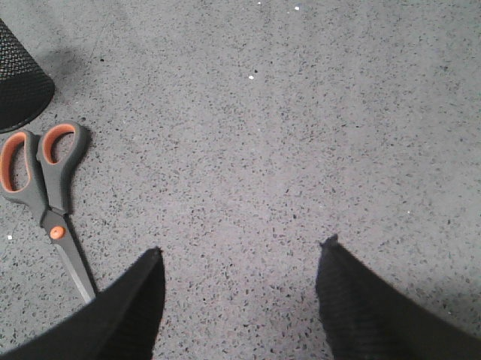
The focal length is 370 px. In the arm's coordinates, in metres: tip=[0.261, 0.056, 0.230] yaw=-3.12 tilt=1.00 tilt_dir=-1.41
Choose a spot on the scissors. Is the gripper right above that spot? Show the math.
Scissors: pixel (43, 193)
Going straight down, the gripper lands at: (290, 343)
Offset right in the picture ~ -0.178 m
Offset up in the picture ~ 0.119 m
Picture right, in the arm's axes = (cos(yaw), sin(yaw)) = (cos(-3.12), sin(-3.12)) = (-1.000, -0.022)
Picture up, in the arm's axes = (-sin(yaw), cos(yaw)) = (0.022, -1.000)
Move = offset right * picture right + offset up * picture up = -0.178 * (-1.000, -0.022) + 0.119 * (0.022, -1.000) = (0.181, -0.115) m
New position = tip + move = (0.261, 0.056) + (0.181, -0.115) = (0.442, -0.059) m
Length of the move = sqrt(0.181**2 + (-0.115)**2) = 0.214 m
Lined up (within 0.02 m)? 0.214 >= 0.02, so no
